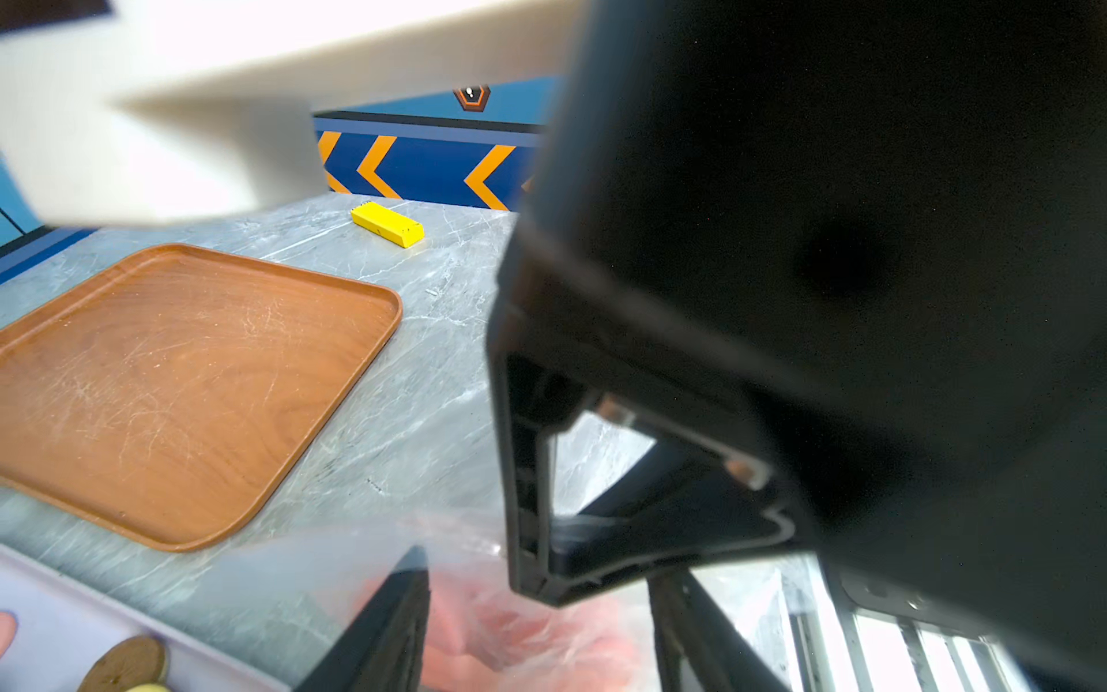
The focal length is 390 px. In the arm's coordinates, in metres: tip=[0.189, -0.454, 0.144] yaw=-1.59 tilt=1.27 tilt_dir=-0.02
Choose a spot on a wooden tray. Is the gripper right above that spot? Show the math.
Wooden tray: at (179, 376)
Going straight down, the gripper lands at: (542, 559)
Offset right in the image ≈ -0.278 m
Offset up in the image ≈ 0.163 m
Image right, in the arm's axes = (cos(yaw), sin(yaw)) = (cos(-1.59), sin(-1.59)) = (-0.019, -1.000)
Image up, in the arm's axes = (-sin(yaw), cos(yaw)) = (1.000, -0.019)
Move = offset right × image right + offset up × image up = -0.278 × (-0.019, -1.000) + 0.163 × (1.000, -0.019) = (0.168, 0.275) m
New position = tip + move = (0.189, -0.454) + (0.168, 0.275) = (0.357, -0.179) m
Distance to move = √(0.168² + 0.275²) = 0.322 m
Lined up (within 0.02 m)? 0.322 ≥ 0.02, so no
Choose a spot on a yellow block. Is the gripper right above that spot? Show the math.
Yellow block: at (394, 226)
Going straight down, the gripper lands at: (542, 559)
Offset right in the image ≈ -0.160 m
Offset up in the image ≈ 0.349 m
Image right, in the arm's axes = (cos(yaw), sin(yaw)) = (cos(-1.59), sin(-1.59)) = (-0.019, -1.000)
Image up, in the arm's axes = (-sin(yaw), cos(yaw)) = (1.000, -0.019)
Move = offset right × image right + offset up × image up = -0.160 × (-0.019, -1.000) + 0.349 × (1.000, -0.019) = (0.352, 0.153) m
New position = tip + move = (0.189, -0.454) + (0.352, 0.153) = (0.541, -0.301) m
Distance to move = √(0.352² + 0.153²) = 0.384 m
Lined up (within 0.02 m)? 0.384 ≥ 0.02, so no
